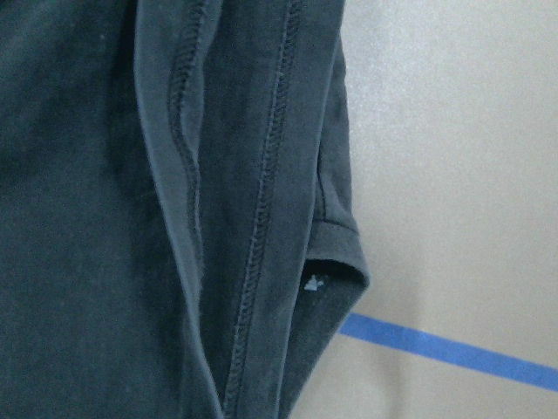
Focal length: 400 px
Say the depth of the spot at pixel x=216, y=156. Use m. 0.153 m.
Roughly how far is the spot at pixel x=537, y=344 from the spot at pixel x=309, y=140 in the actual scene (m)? 0.140 m.
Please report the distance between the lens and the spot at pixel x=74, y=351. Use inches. 5.4 in.
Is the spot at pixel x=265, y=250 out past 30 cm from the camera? No.
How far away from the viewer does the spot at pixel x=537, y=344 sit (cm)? 18.3 cm.
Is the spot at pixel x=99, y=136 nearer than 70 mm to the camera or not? No.
